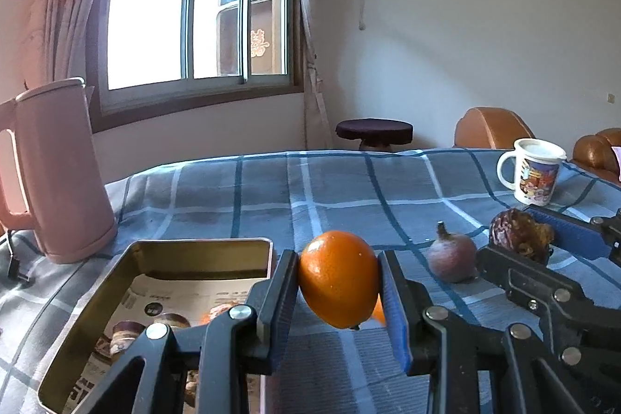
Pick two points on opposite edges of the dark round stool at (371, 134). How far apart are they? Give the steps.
Real size: about 59.6 cm
Edges: (335, 133), (412, 136)
Size in pixels = sqrt((412 - 335)^2 + (136 - 133)^2) = 77 px
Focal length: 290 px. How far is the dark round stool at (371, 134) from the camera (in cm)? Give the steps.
Depth = focal length * real size / size in pixels = 290 * 59.6 / 77 = 224.5 cm
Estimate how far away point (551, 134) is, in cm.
202.3
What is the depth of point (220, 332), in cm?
6.6
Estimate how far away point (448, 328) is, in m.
0.069
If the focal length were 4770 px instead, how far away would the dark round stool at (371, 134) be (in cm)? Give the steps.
Depth = focal length * real size / size in pixels = 4770 * 59.6 / 77 = 3692.1 cm
